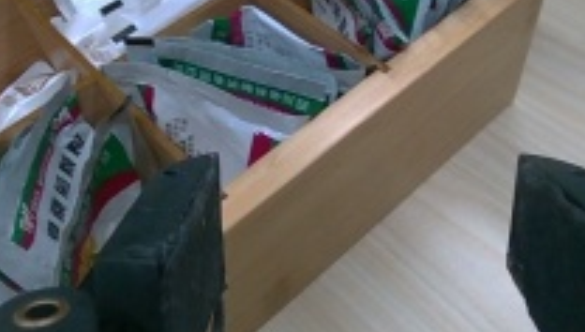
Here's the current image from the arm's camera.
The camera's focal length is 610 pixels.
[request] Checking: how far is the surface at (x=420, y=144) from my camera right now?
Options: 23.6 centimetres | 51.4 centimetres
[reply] 23.6 centimetres
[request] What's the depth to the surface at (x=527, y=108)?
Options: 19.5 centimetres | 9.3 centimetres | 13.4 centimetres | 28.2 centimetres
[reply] 28.2 centimetres
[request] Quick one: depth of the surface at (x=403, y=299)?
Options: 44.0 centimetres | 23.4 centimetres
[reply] 23.4 centimetres
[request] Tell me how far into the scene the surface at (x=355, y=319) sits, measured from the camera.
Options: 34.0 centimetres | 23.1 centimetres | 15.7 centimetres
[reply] 23.1 centimetres
